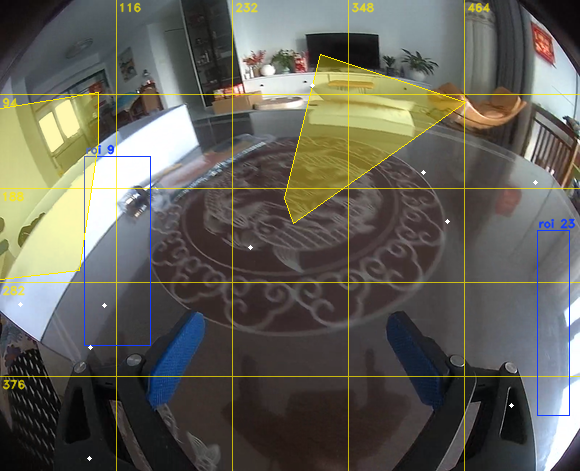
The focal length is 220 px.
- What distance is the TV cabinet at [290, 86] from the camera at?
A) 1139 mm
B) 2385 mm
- B)
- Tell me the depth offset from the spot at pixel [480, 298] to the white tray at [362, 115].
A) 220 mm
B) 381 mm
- A)
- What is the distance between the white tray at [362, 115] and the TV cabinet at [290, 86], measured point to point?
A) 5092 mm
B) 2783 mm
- B)
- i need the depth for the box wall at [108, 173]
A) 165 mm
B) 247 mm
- B)
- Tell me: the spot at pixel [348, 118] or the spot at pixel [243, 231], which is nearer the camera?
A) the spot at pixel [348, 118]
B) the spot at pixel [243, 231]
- B)
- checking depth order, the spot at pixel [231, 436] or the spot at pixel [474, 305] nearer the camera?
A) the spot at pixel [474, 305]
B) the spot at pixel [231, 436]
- B)
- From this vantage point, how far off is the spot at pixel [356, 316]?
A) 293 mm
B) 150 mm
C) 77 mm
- B)
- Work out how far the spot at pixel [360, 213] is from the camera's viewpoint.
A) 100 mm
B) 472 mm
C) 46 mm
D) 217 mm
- D)
